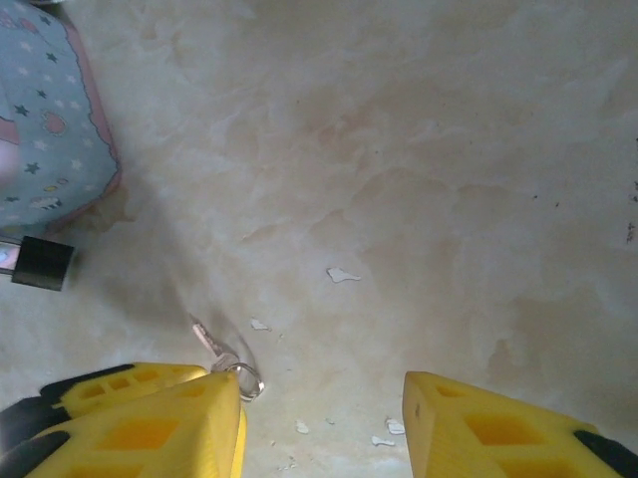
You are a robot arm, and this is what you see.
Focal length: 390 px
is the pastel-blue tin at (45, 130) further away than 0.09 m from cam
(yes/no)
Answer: Yes
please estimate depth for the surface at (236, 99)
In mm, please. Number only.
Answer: 208
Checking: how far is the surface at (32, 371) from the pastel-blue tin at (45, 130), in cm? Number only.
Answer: 18.2
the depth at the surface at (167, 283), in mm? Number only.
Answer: 227
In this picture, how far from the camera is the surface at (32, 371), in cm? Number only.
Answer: 27.9
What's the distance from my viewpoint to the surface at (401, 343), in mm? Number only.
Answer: 171
